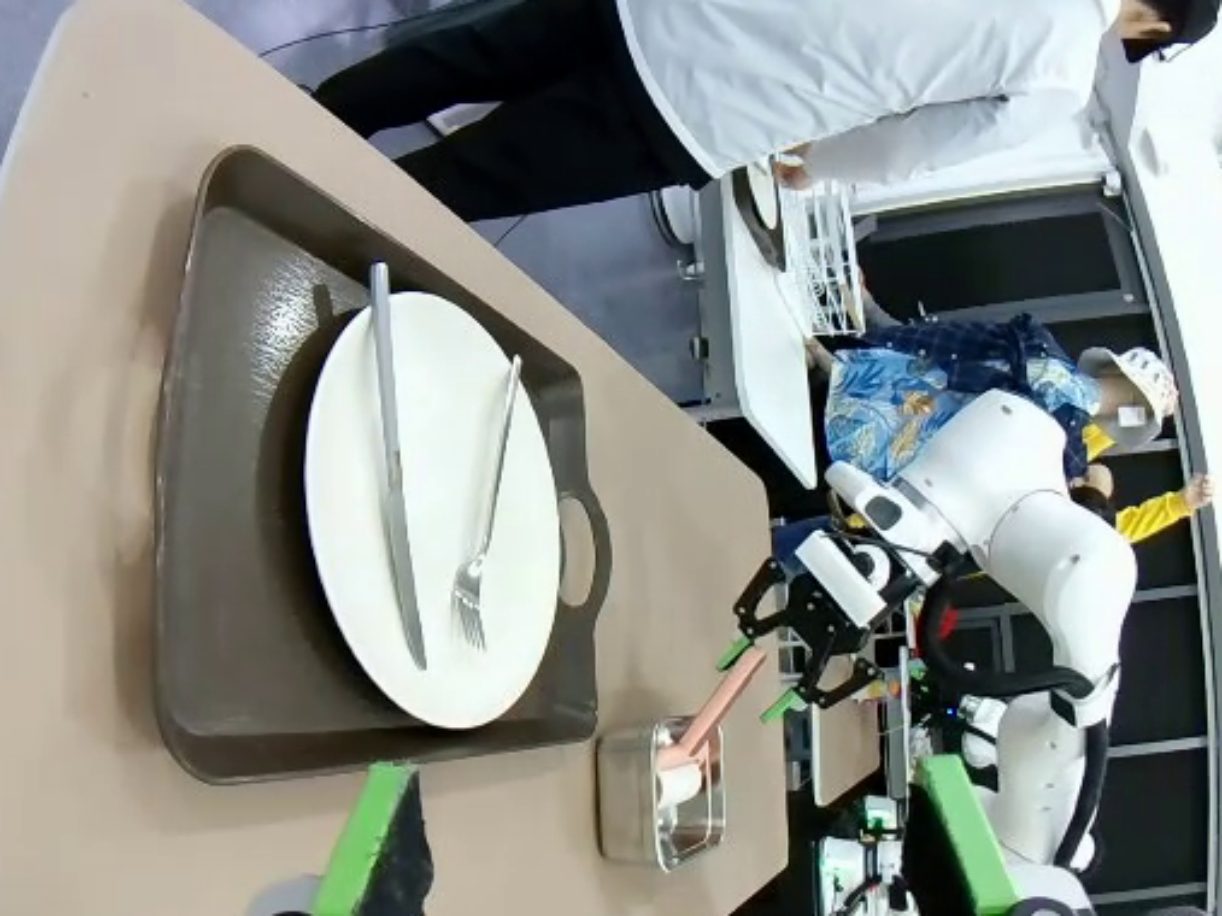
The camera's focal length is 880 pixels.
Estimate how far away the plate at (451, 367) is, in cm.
50.5
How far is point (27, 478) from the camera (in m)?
0.267
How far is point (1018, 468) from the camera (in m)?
0.678
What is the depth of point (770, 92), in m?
1.040
